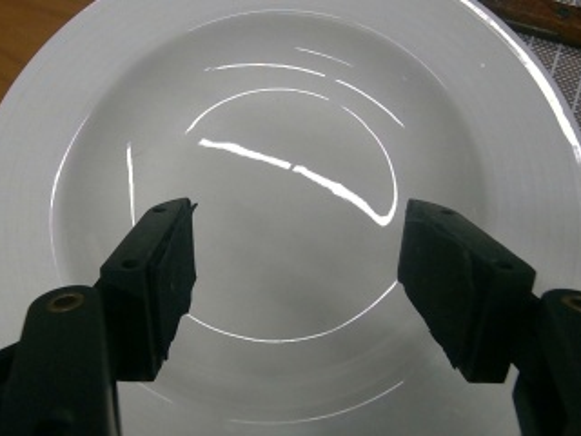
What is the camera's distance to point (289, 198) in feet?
0.53

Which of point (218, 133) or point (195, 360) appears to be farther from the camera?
point (218, 133)

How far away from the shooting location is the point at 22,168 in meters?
0.14

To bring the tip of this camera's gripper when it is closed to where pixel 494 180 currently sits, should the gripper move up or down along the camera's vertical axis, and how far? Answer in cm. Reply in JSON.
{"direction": "up", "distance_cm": 2.2}

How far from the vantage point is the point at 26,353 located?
0.06 metres

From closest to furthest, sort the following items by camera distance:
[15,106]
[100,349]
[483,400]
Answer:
[100,349]
[483,400]
[15,106]

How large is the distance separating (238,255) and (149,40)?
0.10 metres

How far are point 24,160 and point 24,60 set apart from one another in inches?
3.06

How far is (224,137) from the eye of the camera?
0.17m

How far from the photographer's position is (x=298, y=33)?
16.6 centimetres

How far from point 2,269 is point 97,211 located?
0.04 meters

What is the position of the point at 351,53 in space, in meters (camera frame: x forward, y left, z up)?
(0.165, -0.025, 0.068)

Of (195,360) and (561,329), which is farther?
(195,360)

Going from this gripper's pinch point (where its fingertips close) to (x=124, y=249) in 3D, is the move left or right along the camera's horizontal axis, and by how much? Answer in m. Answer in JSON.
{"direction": "left", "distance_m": 0.034}

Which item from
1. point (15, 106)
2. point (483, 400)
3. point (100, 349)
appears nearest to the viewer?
point (100, 349)

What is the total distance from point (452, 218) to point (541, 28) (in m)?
0.15

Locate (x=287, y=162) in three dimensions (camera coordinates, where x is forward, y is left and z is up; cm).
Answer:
(16.5, 0.1, 2.3)

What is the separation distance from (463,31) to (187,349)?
157 millimetres

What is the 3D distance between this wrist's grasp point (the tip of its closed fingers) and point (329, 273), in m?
0.04

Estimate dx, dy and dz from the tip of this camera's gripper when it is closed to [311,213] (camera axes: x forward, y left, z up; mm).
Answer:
(47, -6, 10)

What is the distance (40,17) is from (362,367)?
0.730 ft

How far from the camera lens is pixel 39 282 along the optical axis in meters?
0.13

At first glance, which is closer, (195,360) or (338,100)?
(195,360)

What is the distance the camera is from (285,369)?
13.7 cm

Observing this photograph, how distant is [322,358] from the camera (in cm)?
13.9

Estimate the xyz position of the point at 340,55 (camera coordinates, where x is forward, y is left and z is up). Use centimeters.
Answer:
(16.6, -2.1, 6.8)

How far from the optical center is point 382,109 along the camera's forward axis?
16.4 centimetres
